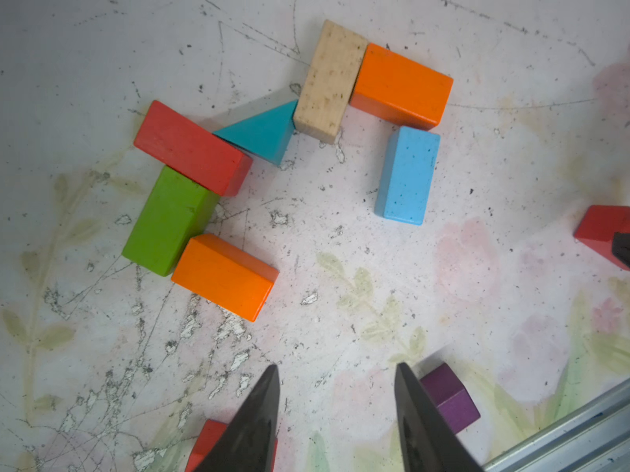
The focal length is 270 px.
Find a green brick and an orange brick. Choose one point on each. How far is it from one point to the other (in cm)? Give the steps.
Green brick: at (178, 209), depth ≈ 16.6 cm
Orange brick: at (402, 91), depth ≈ 17.0 cm
Difference in the image plane ≈ 15.7 cm
Depth difference = 17.0 − 16.6 = 0.4 cm
Total distance = √(difference in the image plane² + depth difference²) = √(15.7² + 0.4²) = 15.7 cm
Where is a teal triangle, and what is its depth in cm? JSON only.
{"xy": [262, 133], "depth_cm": 16.5}
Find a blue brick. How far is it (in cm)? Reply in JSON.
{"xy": [412, 144], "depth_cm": 17.4}
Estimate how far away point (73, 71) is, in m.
0.179
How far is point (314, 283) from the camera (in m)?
0.208
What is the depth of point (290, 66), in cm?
19.0
